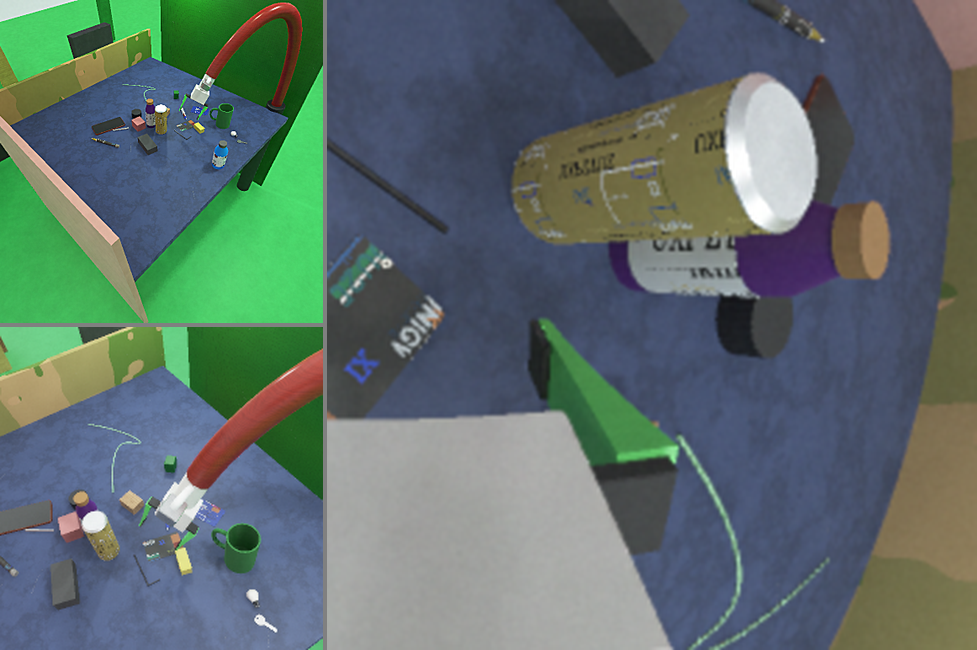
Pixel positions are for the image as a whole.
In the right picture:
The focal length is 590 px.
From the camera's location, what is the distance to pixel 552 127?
0.282 metres

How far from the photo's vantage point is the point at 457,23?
0.239 meters

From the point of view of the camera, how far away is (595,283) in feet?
1.017

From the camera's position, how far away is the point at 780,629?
1.706 ft

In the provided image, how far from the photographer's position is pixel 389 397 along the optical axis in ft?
0.776

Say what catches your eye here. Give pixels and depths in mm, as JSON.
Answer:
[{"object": "hex key", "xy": [350, 160], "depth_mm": 209}, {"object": "can", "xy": [674, 168], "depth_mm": 192}, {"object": "bottle", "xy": [761, 257], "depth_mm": 247}, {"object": "card", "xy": [342, 341], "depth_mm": 218}]

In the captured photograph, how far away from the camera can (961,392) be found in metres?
0.654

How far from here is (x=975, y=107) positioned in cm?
74.7

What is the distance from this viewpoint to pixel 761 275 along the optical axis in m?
0.251
